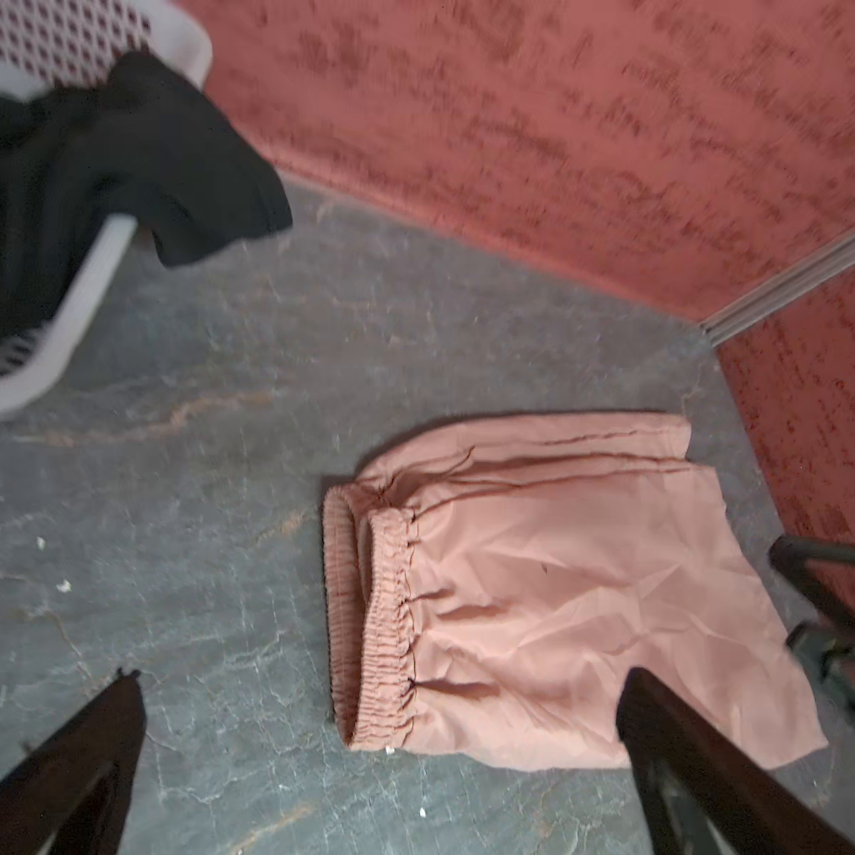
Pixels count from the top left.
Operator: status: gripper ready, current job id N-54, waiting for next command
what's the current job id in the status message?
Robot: it's N-54
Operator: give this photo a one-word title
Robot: laundry
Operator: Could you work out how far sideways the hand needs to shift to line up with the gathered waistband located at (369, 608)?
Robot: Roughly 0.6 cm to the left for the gathered waistband located at (369, 608).
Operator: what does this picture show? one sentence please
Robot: a pair of pink shorts with an elastic waist lies folded on a grey, marbled floor near a reddish wall, with a white basket holding dark cloth off to the side and gripper fingers at the bottom.
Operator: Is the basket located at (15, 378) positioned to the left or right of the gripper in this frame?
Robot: Should be left.
